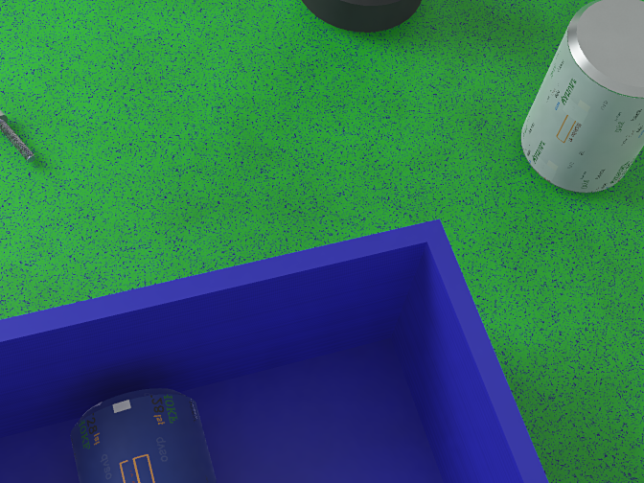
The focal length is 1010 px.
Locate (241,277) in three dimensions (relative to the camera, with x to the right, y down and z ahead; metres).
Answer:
(-0.038, 0.017, 0.470)

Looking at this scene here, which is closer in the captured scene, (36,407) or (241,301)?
(241,301)

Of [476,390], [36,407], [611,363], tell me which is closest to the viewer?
[476,390]

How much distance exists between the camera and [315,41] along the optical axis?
0.70m

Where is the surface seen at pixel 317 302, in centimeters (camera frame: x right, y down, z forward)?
(-0.2, 3.1, 51.2)

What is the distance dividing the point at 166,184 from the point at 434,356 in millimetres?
214

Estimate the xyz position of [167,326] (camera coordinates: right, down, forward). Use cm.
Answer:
(-7.4, 4.1, 48.2)

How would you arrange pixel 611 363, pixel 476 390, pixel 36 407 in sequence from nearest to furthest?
pixel 476 390 < pixel 36 407 < pixel 611 363

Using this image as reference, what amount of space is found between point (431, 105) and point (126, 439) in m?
0.32

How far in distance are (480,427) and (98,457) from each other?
0.18m

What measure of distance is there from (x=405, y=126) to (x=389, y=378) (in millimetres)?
181

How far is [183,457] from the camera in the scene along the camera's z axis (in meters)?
0.48

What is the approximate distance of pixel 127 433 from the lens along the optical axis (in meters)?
0.48

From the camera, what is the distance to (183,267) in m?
0.60

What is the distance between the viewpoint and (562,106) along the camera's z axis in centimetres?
60.0

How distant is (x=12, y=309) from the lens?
0.58 m

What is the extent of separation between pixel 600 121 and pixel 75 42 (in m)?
0.35

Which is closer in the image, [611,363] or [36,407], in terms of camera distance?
[36,407]

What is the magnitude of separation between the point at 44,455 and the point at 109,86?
0.816 ft

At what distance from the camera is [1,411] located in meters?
0.51

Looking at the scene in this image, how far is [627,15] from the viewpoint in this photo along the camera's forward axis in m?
0.59

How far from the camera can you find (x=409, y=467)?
55.4 cm
